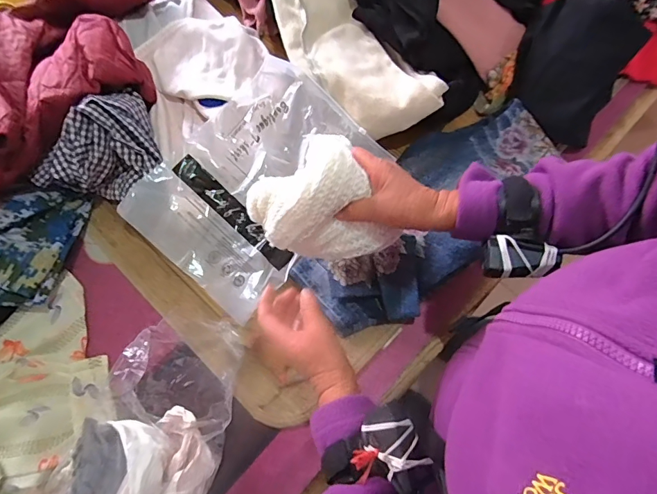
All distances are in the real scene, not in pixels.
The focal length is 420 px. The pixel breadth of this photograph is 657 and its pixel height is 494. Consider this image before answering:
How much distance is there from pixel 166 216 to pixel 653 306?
0.61 metres

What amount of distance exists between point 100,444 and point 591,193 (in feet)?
1.82

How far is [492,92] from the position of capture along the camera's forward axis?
73.5cm

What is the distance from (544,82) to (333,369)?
1.916 ft

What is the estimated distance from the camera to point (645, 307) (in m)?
0.22

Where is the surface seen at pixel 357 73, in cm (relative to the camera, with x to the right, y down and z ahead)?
(4.6, -27.5, 66.9)

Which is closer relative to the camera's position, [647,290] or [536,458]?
[536,458]

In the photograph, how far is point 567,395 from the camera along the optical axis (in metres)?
0.20

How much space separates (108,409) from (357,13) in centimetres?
73.0

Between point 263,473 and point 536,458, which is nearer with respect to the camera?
point 536,458

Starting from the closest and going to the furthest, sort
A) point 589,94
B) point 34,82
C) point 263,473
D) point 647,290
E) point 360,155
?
point 647,290 → point 360,155 → point 263,473 → point 34,82 → point 589,94

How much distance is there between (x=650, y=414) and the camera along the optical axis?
0.17 meters

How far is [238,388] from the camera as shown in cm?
60.0

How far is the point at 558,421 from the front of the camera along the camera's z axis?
193mm

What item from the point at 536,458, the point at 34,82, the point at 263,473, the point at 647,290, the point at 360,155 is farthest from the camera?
the point at 34,82

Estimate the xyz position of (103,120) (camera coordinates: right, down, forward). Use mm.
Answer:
(-327, -183, 612)

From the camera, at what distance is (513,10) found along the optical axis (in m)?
0.73

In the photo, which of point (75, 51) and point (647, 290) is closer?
point (647, 290)

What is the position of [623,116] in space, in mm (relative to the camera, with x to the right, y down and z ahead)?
(543, -239, 775)

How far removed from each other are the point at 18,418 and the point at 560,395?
652 mm

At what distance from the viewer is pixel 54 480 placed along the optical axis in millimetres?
530

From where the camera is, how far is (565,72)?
67.7 centimetres

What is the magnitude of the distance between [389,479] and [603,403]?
209 mm
